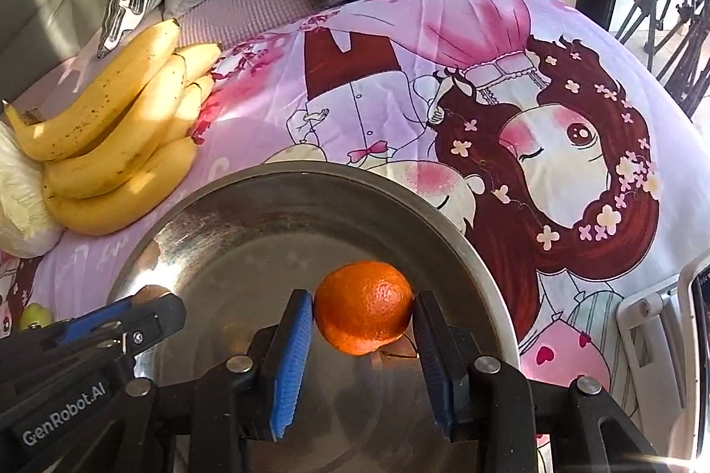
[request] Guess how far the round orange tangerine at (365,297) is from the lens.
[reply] Somewhere near 11.3 centimetres.
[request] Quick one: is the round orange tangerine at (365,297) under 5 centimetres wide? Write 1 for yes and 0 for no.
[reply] 1
